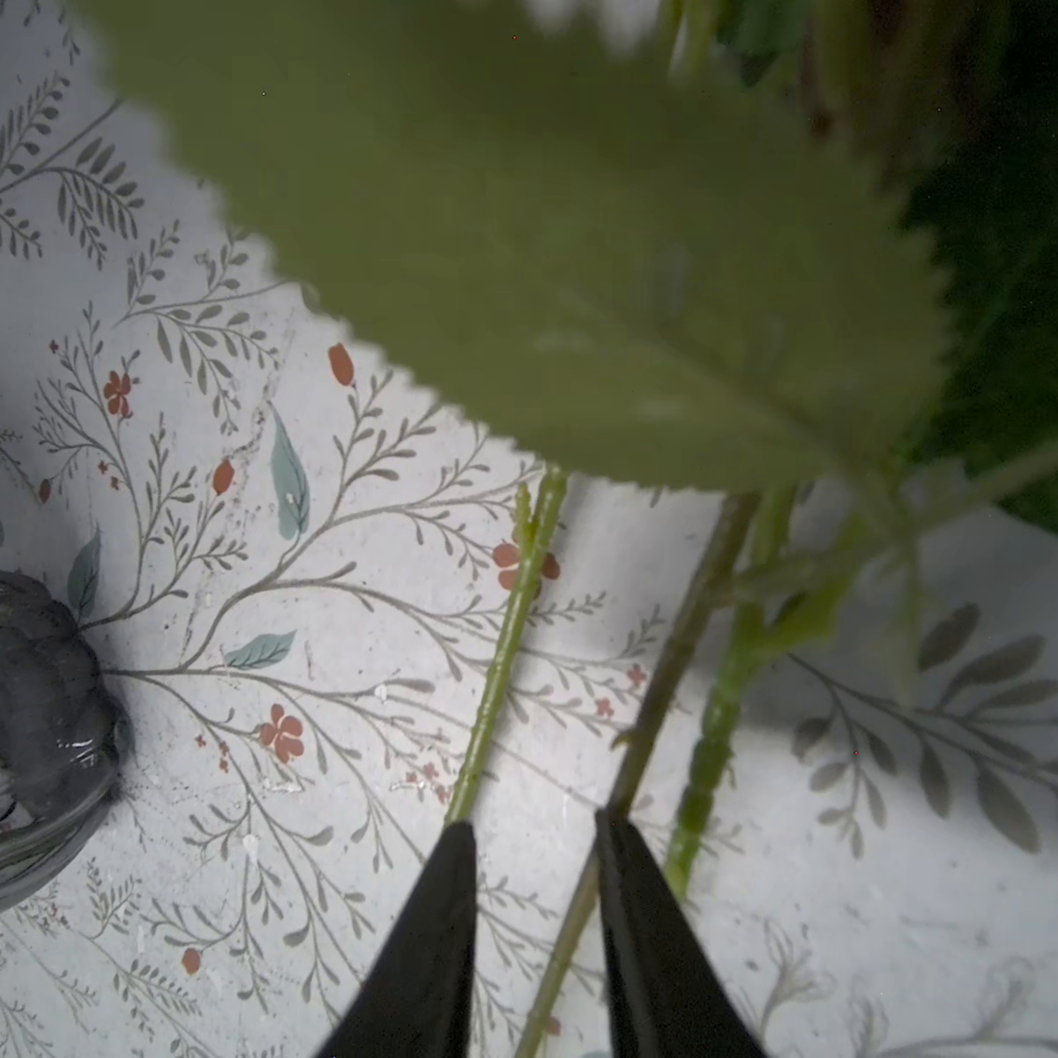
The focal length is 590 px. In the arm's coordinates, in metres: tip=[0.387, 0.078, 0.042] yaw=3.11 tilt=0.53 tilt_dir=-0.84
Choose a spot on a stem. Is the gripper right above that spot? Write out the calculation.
Stem: pixel (549, 501)
Spot straight below the gripper: (609, 761)
Error right in the picture ≈ -0.013 m
Error up in the picture ≈ 0.052 m
Picture right, in the arm's axes = (cos(yaw), sin(yaw)) = (cos(3.11), sin(3.11)) = (-1.000, 0.032)
Picture up, in the arm's axes = (-sin(yaw), cos(yaw)) = (-0.032, -1.000)
Move = error right * picture right + error up * picture up = -0.013 * (-1.000, 0.032) + 0.052 * (-0.032, -1.000) = (0.011, -0.052) m
Target = tip + move = (0.387, 0.078) + (0.011, -0.052) = (0.398, 0.026) m
Distance to move = sqrt(0.011^2 + (-0.052)^2) = 0.053 m
Lined up (within 0.02 m)? 0.053 >= 0.02, so no
